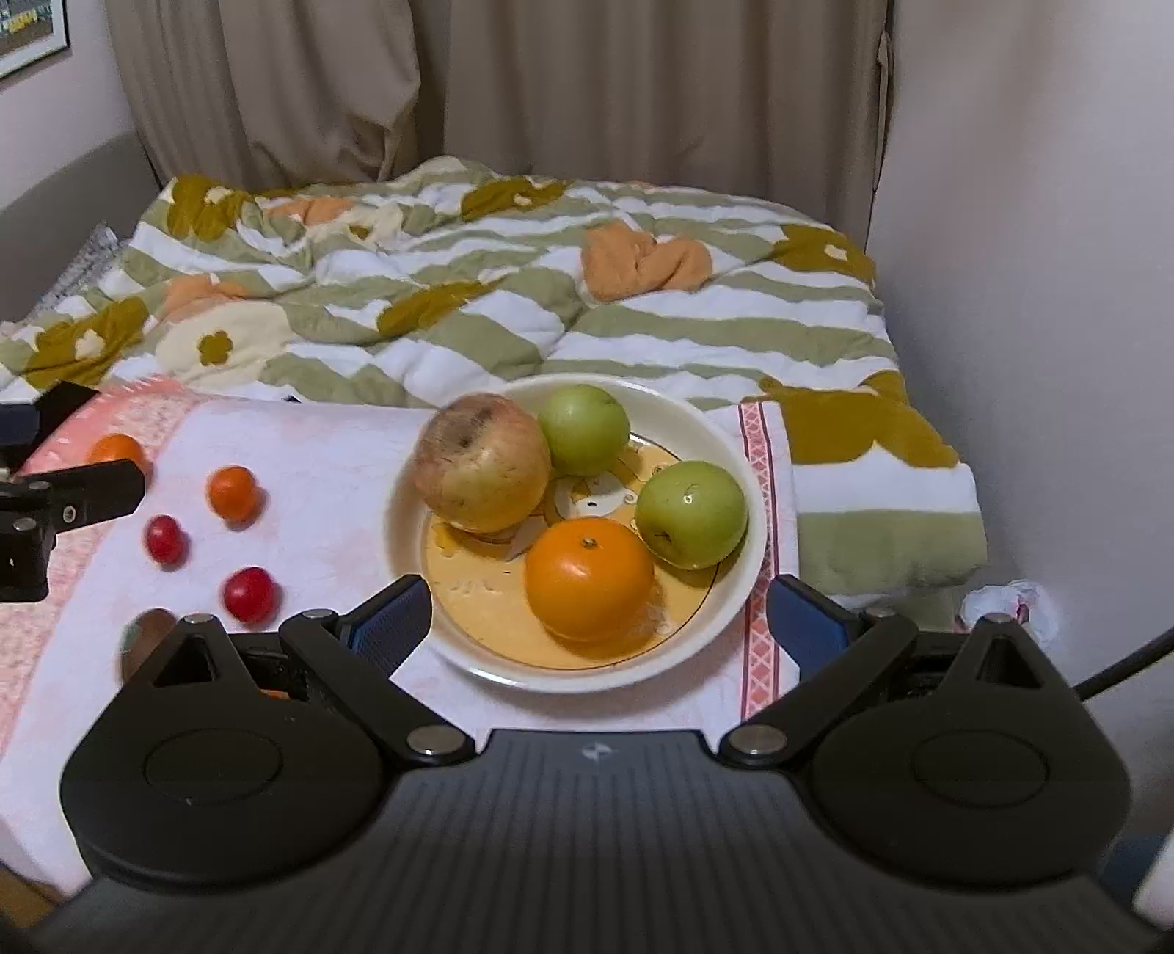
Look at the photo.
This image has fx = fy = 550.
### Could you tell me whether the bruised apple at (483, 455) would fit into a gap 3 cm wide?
no

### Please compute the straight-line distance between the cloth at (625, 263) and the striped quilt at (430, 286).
32.0 cm

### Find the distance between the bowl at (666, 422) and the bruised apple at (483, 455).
12.3 cm

